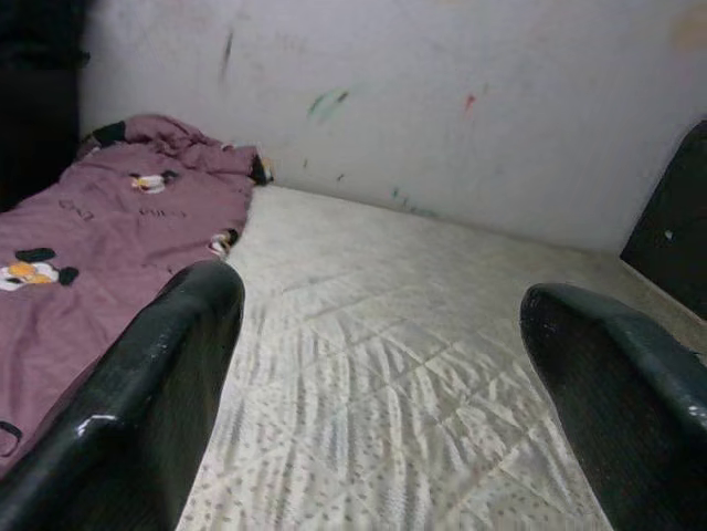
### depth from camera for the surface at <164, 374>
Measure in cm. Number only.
6.3

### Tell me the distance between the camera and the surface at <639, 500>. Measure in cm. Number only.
6.6

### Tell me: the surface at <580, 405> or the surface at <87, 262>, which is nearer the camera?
surface at <580, 405>

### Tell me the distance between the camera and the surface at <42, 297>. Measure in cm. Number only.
64.5

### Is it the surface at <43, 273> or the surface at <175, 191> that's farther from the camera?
surface at <175, 191>

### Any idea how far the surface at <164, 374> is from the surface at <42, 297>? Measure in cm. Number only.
72.2

